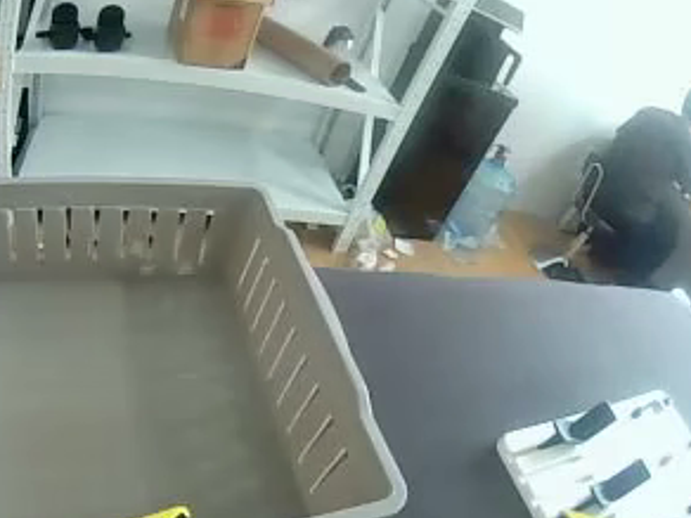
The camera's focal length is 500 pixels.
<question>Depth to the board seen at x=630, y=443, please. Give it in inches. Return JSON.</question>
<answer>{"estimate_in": 15.6}</answer>
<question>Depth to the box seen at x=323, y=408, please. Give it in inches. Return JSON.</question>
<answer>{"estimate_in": 10.1}</answer>
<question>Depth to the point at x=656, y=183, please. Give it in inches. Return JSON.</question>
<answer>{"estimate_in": 74.5}</answer>
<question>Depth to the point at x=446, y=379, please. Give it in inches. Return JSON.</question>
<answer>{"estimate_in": 15.0}</answer>
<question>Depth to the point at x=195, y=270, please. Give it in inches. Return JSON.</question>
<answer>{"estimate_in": 14.5}</answer>
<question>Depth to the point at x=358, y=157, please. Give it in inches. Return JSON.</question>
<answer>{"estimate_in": 68.3}</answer>
